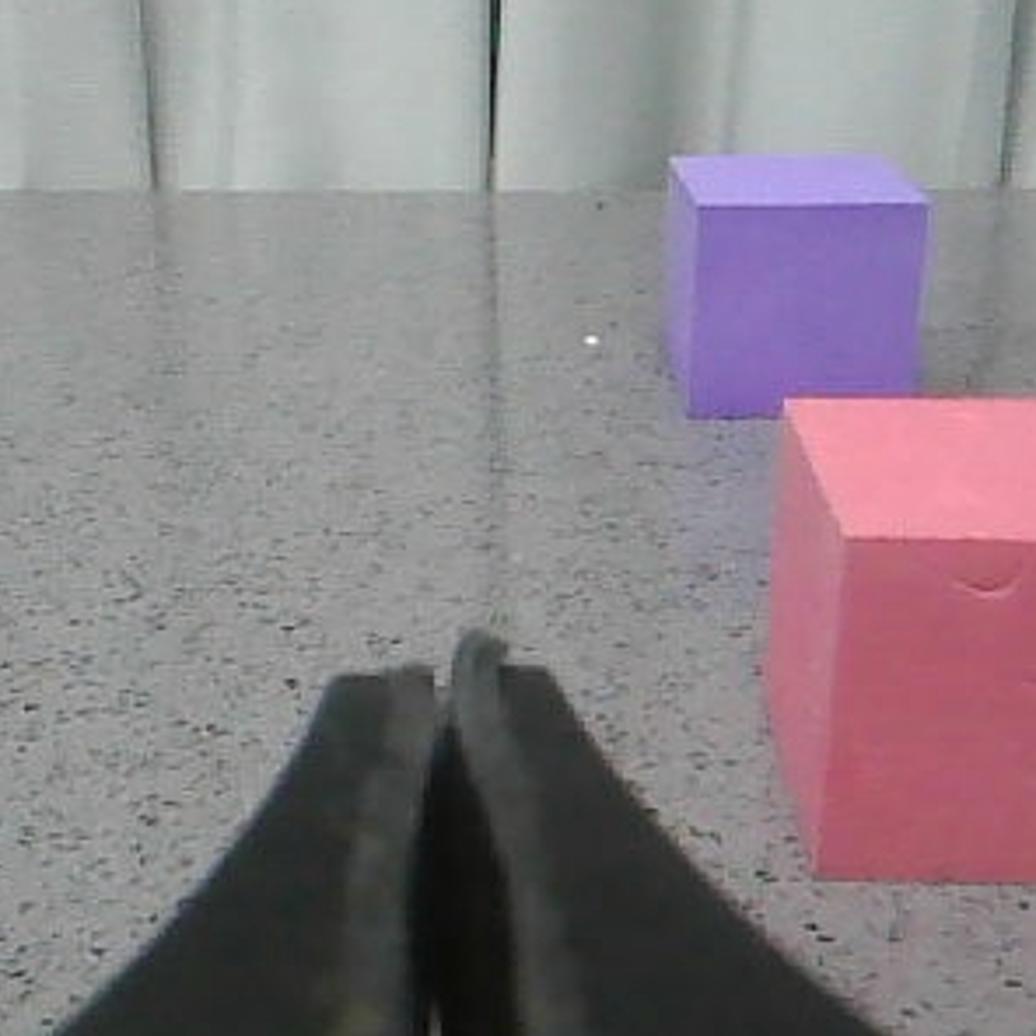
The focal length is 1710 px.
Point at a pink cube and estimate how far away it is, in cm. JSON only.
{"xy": [1006, 586], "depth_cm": 25.7}
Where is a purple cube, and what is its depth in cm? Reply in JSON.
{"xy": [796, 250], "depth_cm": 45.2}
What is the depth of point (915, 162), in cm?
72.2
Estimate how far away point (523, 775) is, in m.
0.10
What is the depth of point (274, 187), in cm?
73.6
